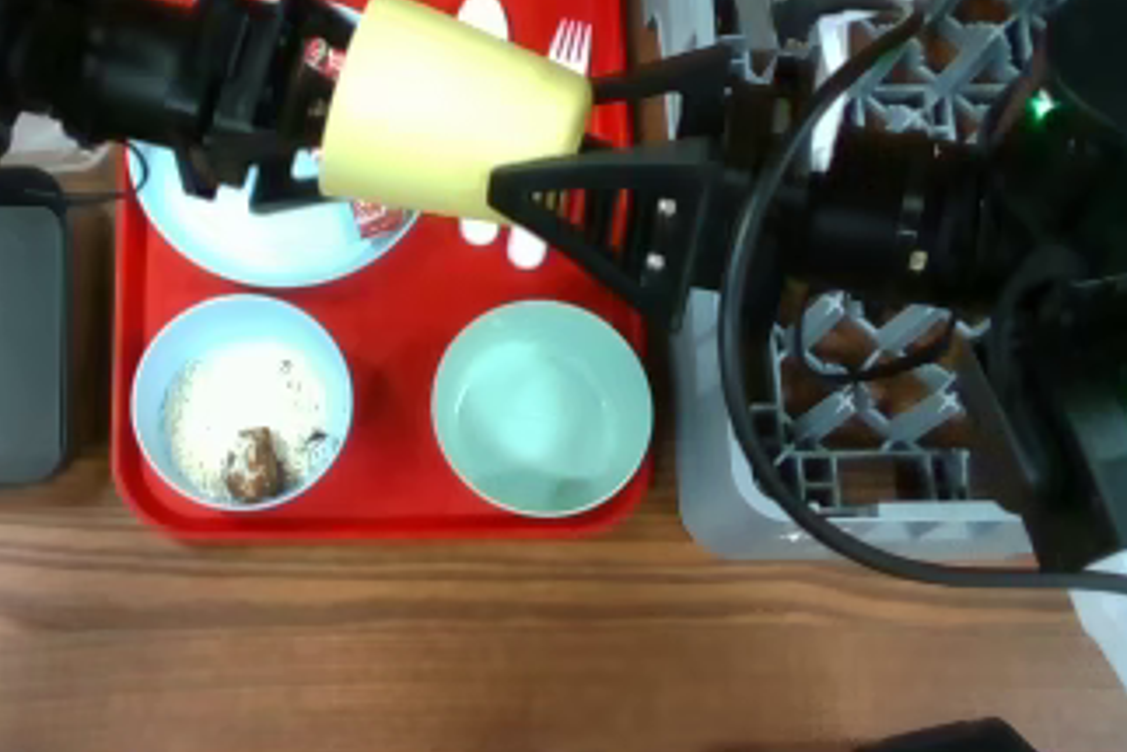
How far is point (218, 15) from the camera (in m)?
0.600
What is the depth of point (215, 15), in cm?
59.3
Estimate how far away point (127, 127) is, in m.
0.611
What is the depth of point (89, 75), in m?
0.598
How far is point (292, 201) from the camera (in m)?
0.648
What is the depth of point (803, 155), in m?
0.513
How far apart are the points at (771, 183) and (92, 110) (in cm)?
25.4
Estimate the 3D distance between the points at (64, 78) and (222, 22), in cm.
6.3
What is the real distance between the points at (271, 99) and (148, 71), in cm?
5.3
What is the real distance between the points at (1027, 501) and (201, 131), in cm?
30.2
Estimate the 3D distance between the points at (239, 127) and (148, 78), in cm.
5.4
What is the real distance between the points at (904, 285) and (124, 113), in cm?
28.6
